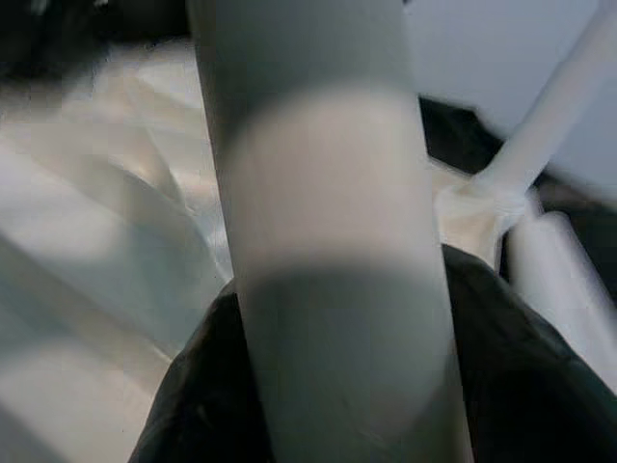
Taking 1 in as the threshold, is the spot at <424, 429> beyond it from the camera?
Yes.
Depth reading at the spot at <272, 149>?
2.4 in.
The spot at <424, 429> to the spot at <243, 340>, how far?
1.2 in.
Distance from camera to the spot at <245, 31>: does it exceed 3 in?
No.
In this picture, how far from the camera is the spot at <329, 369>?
2.3 in.
